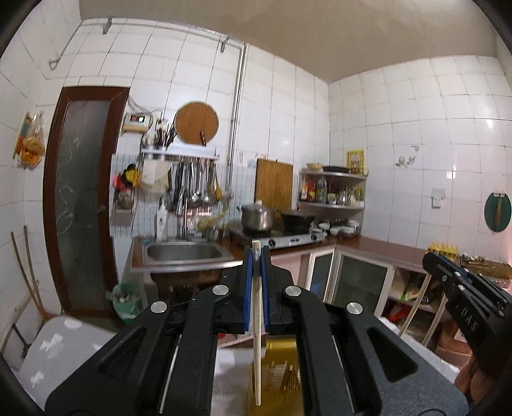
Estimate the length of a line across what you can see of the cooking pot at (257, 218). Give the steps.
Physical size ≈ 22.9 cm
Edge pixels: (241, 216), (274, 216)
Size in the image = 274 - 241 = 33 px
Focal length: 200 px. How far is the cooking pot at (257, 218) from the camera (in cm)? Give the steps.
Distance = focal length · physical size / size in the image = 200 · 22.9 / 33 = 138.8 cm
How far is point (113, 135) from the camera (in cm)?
109.2
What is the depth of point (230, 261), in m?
1.042
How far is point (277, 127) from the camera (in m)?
1.848
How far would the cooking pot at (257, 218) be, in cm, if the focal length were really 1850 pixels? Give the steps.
Distance = focal length · physical size / size in the image = 1850 · 22.9 / 33 = 1283.8 cm
